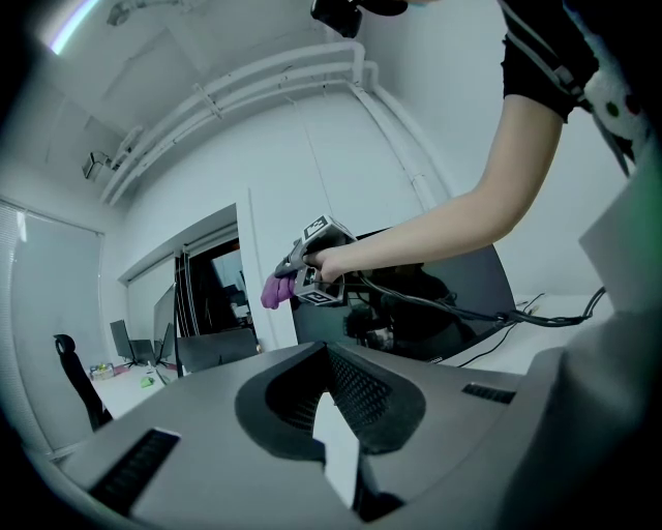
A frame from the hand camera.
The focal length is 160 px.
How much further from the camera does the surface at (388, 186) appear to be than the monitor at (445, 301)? That's about 51.1cm.
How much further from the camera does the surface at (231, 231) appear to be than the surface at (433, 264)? That's about 74.1cm.
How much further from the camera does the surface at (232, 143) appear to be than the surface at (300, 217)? That's about 19.0cm.
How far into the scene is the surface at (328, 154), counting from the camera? Looks like 92.9cm.
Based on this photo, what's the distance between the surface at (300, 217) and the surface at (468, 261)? 80.8cm
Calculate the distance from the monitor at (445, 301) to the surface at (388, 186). Close to 76.1cm.
